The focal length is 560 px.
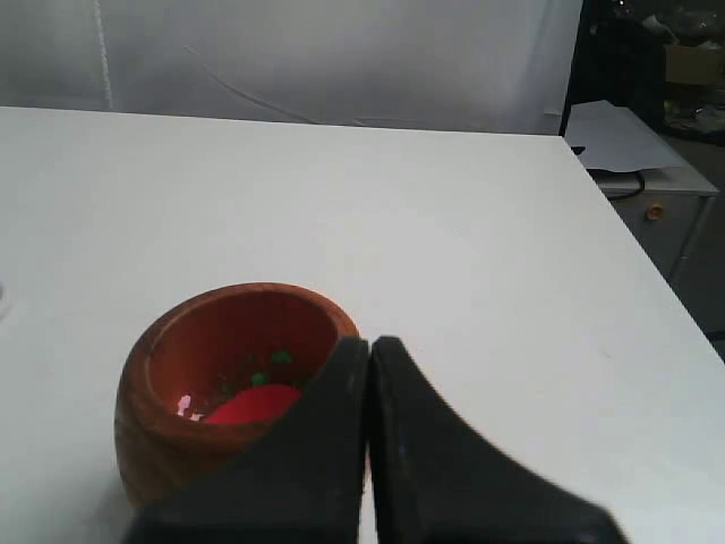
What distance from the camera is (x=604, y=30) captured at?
10.686 feet

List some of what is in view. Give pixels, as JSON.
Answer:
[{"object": "mortar", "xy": [171, 397]}]

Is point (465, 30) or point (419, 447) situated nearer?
point (419, 447)

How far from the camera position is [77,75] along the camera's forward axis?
2.347 ft

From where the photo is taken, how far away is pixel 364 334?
384mm

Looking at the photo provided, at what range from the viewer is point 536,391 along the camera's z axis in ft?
1.15

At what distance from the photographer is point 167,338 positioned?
21.2 cm

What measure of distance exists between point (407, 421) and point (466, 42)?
714mm

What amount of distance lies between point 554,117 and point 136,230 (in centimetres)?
57.4

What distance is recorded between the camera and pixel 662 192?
940 mm

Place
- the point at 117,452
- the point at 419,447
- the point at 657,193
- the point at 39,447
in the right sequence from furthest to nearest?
the point at 657,193 → the point at 39,447 → the point at 117,452 → the point at 419,447

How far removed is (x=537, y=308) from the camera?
0.42 m

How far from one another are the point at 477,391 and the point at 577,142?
79.7 centimetres

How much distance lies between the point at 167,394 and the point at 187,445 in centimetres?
4.5

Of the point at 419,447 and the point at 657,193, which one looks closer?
the point at 419,447

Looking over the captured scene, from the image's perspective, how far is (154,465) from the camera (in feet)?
0.58

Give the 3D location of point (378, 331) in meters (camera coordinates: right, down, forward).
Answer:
(0.012, 0.057, 0.388)

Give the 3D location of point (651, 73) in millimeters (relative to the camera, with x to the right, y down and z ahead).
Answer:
(1584, -960, 3071)
